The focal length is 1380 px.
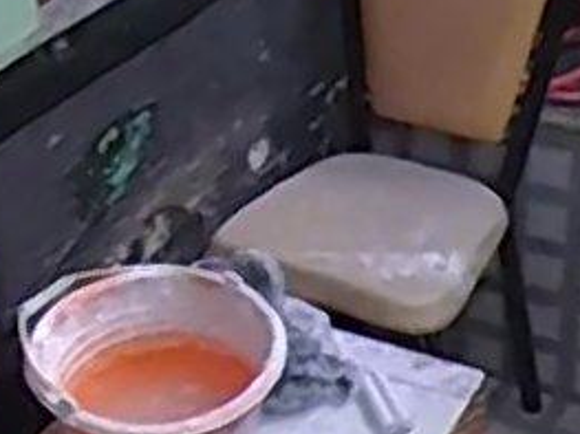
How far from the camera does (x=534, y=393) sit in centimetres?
232.7

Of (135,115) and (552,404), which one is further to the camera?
(552,404)

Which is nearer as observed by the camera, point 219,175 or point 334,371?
point 334,371

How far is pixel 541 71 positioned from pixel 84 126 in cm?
68.8

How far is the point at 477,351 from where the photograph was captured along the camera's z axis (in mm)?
2310

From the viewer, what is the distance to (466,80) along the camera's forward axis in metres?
2.060

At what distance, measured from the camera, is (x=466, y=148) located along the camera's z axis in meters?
2.157

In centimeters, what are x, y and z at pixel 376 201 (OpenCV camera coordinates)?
(12.4, -2.2, 198.4)

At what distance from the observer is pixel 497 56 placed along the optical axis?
6.682 feet

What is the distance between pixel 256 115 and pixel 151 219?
1.028 feet

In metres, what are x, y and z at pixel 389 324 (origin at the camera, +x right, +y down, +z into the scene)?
(0.132, 0.144, 1.832)

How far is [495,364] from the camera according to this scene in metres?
2.317

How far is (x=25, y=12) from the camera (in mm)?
1475

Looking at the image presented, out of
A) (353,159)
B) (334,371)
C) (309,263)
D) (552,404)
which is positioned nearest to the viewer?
(334,371)

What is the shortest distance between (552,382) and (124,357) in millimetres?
966

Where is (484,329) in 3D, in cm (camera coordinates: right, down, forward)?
(32.4, 18.8, 229.2)

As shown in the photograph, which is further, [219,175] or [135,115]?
[219,175]

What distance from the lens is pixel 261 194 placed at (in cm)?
202.9

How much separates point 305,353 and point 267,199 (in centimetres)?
40.3

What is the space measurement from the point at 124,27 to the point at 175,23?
0.124 m

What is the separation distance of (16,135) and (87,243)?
22.9 centimetres

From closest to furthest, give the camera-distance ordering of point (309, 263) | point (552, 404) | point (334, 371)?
point (334, 371) < point (309, 263) < point (552, 404)

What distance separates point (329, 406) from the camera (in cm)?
166.1
